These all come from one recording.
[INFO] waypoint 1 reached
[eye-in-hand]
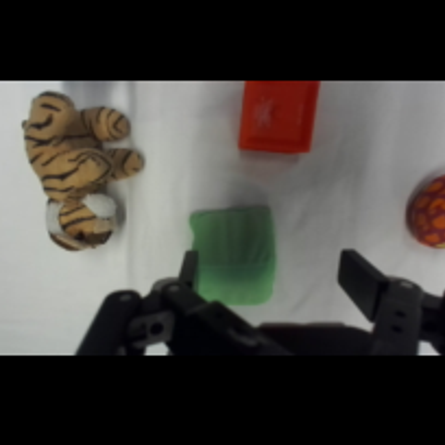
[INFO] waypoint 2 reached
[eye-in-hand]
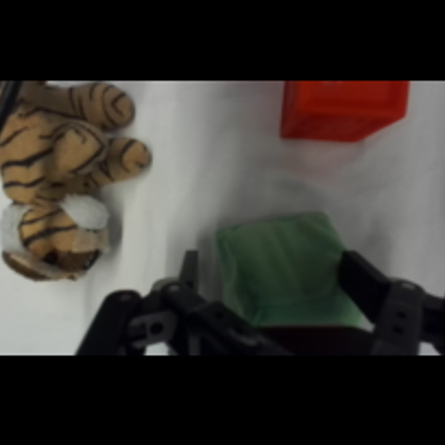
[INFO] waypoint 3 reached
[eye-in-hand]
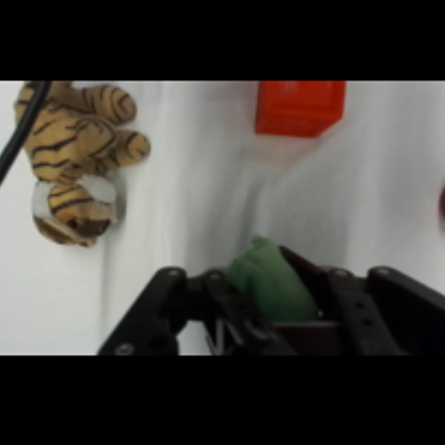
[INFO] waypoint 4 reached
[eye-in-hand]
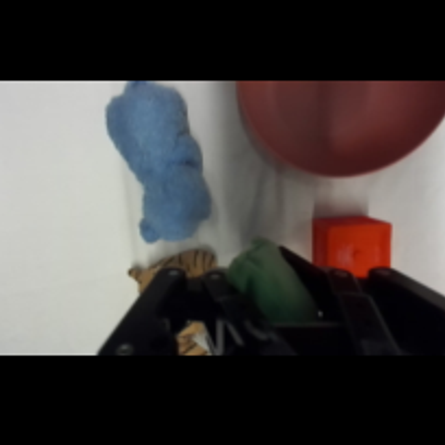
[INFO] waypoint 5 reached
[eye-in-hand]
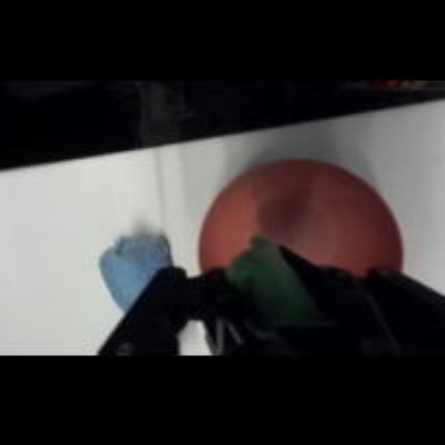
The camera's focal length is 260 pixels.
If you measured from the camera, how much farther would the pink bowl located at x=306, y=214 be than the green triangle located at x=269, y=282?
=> ~15.2 cm.
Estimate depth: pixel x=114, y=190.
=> ~32.1 cm.
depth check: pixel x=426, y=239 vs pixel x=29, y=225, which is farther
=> Pixel x=29, y=225.
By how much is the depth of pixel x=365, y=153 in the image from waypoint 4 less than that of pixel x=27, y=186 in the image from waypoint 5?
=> 9.8 cm.
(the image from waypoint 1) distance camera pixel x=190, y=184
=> ~26.8 cm.
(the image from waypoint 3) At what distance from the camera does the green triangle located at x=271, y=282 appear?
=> ~12.5 cm.
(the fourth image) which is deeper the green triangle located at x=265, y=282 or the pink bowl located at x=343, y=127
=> The pink bowl.
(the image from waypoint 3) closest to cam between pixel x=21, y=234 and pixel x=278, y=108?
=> Pixel x=278, y=108.
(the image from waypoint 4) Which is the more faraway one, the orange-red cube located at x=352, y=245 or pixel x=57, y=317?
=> Pixel x=57, y=317.
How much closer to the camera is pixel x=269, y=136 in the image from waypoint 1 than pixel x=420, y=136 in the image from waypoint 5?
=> 4.1 cm.
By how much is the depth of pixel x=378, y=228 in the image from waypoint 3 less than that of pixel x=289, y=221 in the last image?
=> 4.1 cm.
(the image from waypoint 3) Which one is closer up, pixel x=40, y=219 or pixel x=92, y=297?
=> Pixel x=40, y=219.
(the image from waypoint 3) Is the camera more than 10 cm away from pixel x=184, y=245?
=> Yes.
